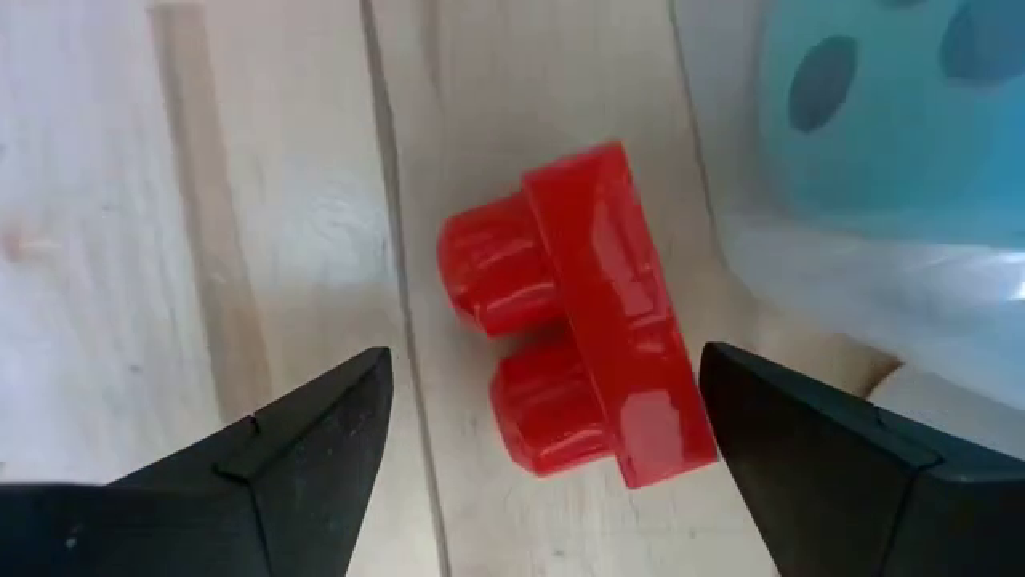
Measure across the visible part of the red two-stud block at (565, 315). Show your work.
True size ≈ 5.6 cm
Edge pixels: (522, 180), (609, 453)
Size in pixels = √((609 − 522)² + (453 − 180)²) = 287 px
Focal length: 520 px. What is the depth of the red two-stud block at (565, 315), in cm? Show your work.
Distance from the camera = focal length × true size ÷ size in pixels = 520 × 5.6 ÷ 287 = 10.1 cm
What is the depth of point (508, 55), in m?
0.120
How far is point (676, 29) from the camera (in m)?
0.124
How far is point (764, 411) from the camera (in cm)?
8.5
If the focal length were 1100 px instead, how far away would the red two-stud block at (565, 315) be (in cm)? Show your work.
Distance from the camera = focal length × true size ÷ size in pixels = 1100 × 5.6 ÷ 287 = 21.5 cm
